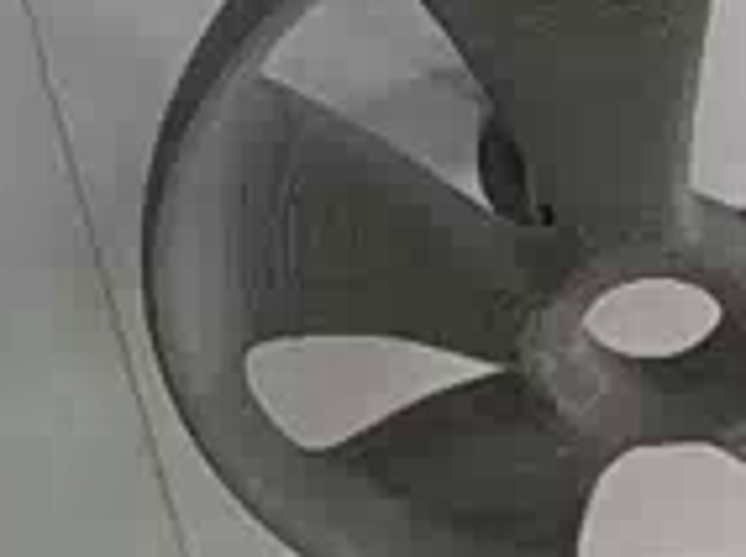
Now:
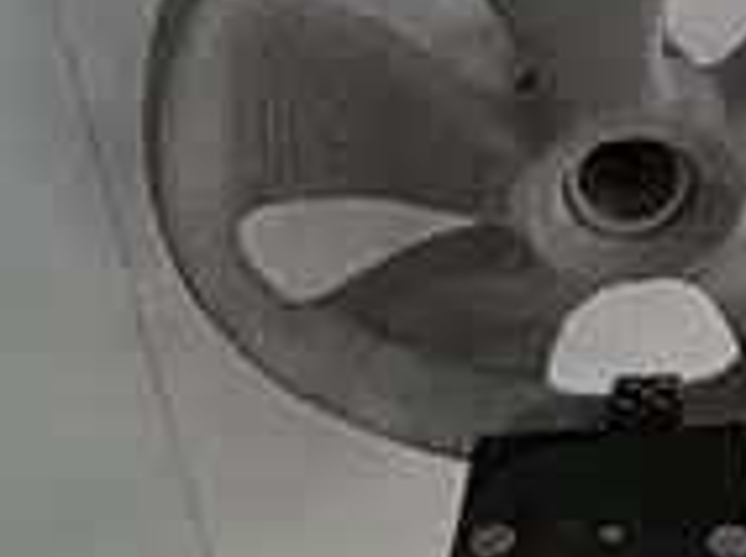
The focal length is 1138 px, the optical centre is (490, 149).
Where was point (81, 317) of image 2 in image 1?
[70, 365]
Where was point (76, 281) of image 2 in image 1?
[65, 329]
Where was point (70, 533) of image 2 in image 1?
out of view
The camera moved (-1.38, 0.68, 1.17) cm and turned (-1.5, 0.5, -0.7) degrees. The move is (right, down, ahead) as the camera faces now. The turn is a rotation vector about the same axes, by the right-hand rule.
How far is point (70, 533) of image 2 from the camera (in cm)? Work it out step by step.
In image 1: out of view, so can't triangulate
Depth ≈ 53.0 cm
